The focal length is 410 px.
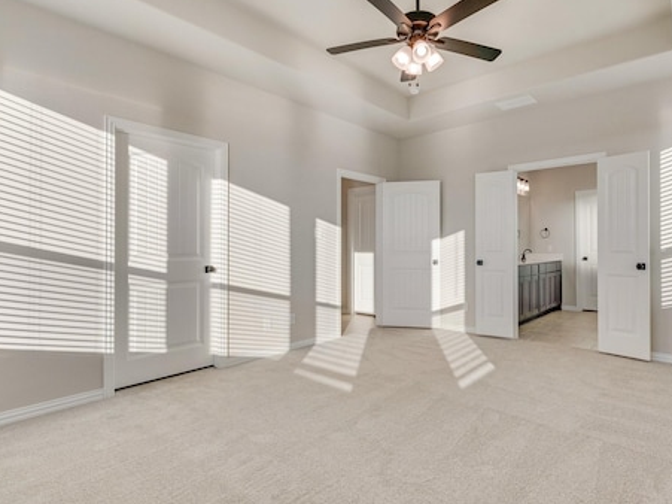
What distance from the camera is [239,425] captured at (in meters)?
2.70

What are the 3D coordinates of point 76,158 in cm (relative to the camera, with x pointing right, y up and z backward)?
(-186, 68, -324)

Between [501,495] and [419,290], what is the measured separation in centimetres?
391

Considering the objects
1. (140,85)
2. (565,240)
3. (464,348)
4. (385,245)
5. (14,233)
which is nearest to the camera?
(14,233)

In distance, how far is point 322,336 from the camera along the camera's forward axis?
497 centimetres

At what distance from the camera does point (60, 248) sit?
317cm

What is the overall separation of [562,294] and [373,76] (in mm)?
5292

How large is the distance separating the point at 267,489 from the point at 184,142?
2.99 m

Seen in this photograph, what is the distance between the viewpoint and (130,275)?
140 inches

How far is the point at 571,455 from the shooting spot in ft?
6.74

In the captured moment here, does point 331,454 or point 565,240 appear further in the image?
point 565,240

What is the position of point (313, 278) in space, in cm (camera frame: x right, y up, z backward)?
(-23, -31, -490)

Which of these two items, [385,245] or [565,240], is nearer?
[385,245]

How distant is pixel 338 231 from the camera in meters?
5.24

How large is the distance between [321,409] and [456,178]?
146 inches

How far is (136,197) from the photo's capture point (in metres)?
3.60

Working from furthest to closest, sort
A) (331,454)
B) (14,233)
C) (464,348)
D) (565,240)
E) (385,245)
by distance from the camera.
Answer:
(565,240) > (385,245) > (464,348) > (14,233) > (331,454)

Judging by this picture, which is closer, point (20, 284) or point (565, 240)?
point (20, 284)

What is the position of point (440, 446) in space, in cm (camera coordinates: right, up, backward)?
(59, -109, -225)

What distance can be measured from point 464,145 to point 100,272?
14.1 ft

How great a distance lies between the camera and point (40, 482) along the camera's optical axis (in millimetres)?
2169

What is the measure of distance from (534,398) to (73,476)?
9.25 feet

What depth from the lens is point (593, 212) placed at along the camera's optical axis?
6897 millimetres
